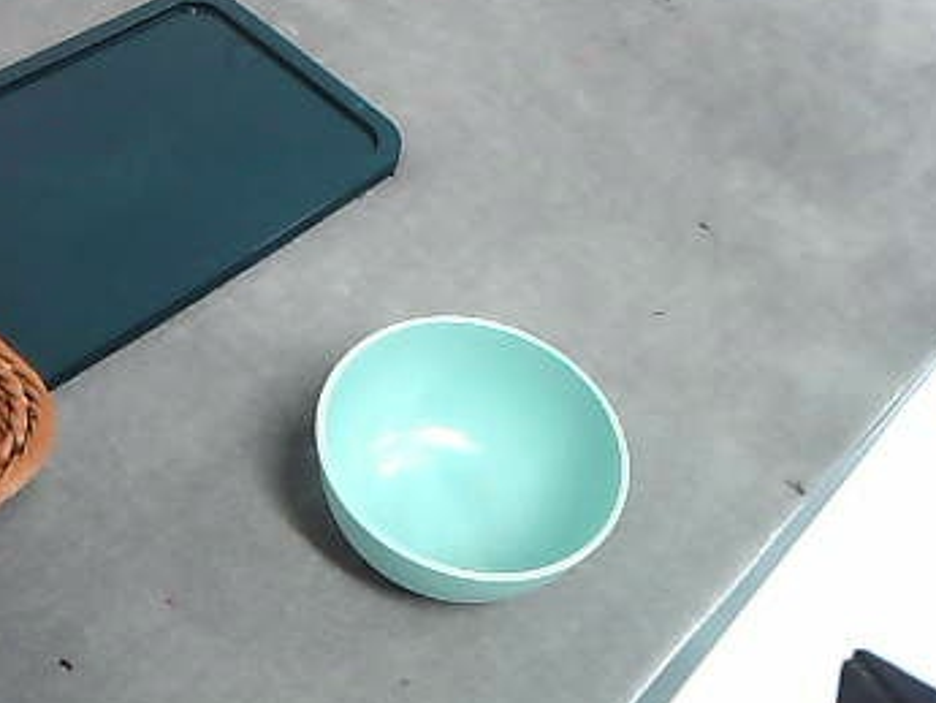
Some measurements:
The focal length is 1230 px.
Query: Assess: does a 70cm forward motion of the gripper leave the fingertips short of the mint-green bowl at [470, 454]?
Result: no
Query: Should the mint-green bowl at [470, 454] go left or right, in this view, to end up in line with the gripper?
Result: left
